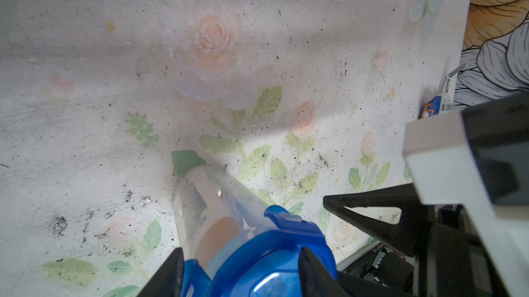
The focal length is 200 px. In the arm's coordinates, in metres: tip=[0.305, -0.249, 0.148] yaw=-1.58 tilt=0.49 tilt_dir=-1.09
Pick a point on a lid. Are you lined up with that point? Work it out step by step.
Lid: at (258, 282)
Spot straight below the gripper: (190, 167)
Offset right in the image ≈ 0.004 m
Offset up in the image ≈ -0.009 m
Image right, in the arm's axes = (cos(yaw), sin(yaw)) = (cos(-1.58), sin(-1.58)) = (-0.009, -1.000)
Image up, in the arm's axes = (-sin(yaw), cos(yaw)) = (1.000, -0.009)
Move = offset right × image right + offset up × image up = 0.004 × (-0.009, -1.000) + (-0.009) × (1.000, -0.009) = (-0.009, -0.004) m
Goal = tip + move = (0.305, -0.249) + (-0.009, -0.004) = (0.296, -0.253) m
Length of the move = √((-0.009)² + (-0.004)²) = 0.010 m
Lined up (within 0.02 m)? 0.010 < 0.02, so yes
